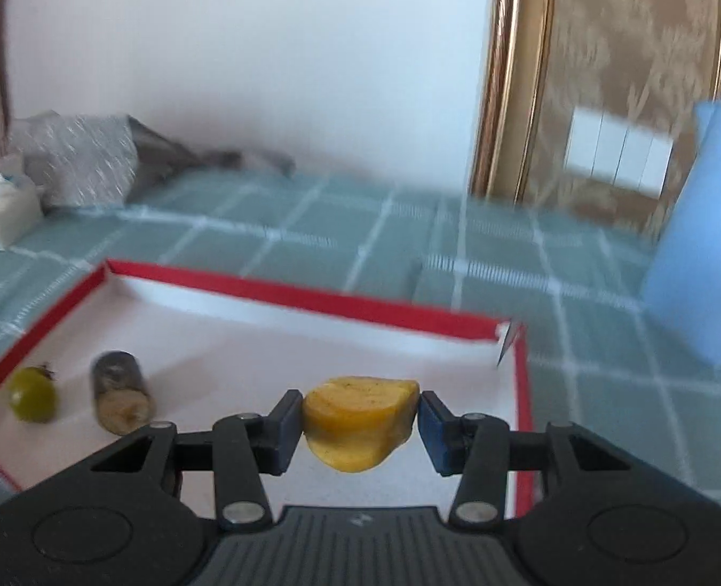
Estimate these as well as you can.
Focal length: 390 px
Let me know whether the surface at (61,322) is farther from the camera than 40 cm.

no

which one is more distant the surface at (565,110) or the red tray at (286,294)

the surface at (565,110)

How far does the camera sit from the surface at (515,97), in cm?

about 45.9 cm

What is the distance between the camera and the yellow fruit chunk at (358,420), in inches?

about 4.6 in

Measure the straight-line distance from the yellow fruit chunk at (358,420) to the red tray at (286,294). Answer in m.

about 0.157 m

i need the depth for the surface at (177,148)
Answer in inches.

about 19.9 in

